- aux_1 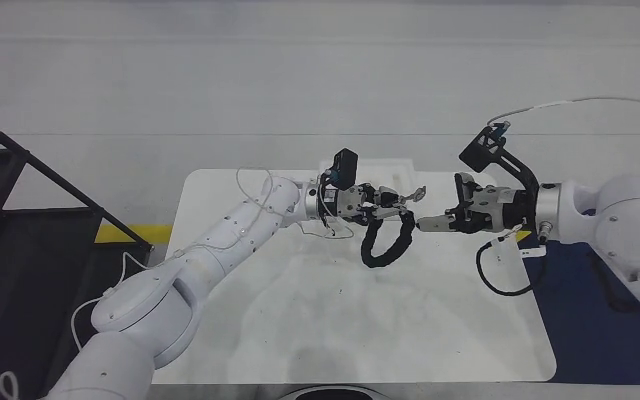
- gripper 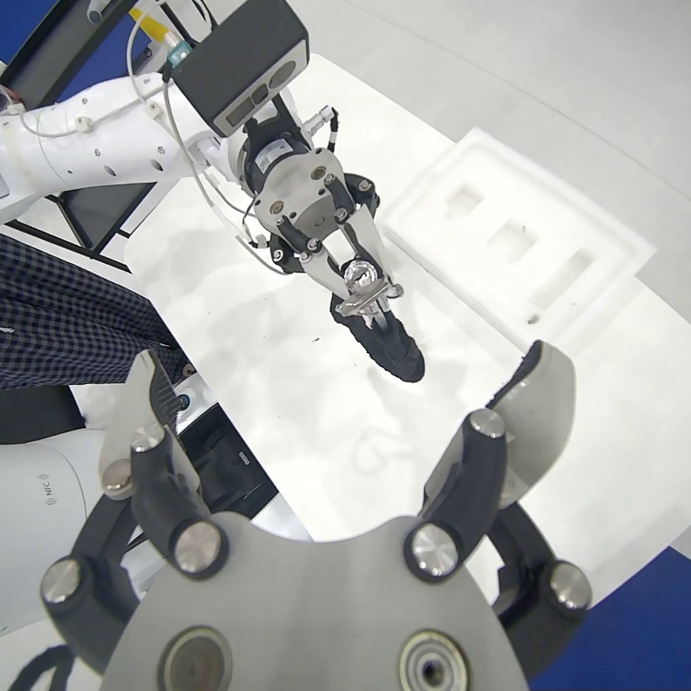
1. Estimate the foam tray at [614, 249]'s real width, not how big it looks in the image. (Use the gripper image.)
Something like 21.6 centimeters.
